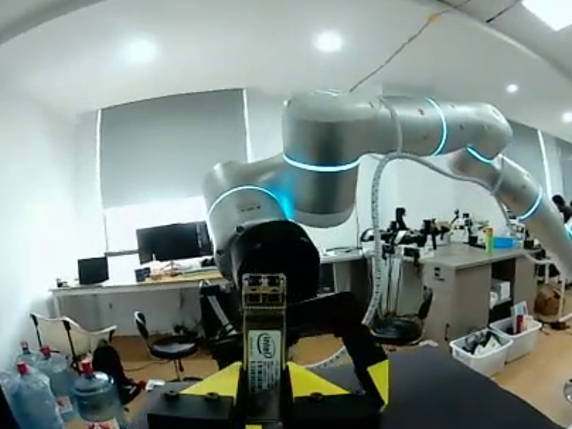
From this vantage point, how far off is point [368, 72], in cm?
approx. 274.3cm
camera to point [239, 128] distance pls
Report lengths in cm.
approx. 295.0cm
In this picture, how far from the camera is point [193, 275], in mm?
approx. 2272mm
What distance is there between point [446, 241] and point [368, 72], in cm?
approx. 186.2cm
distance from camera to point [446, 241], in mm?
approx. 2698mm
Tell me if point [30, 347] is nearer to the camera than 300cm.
yep
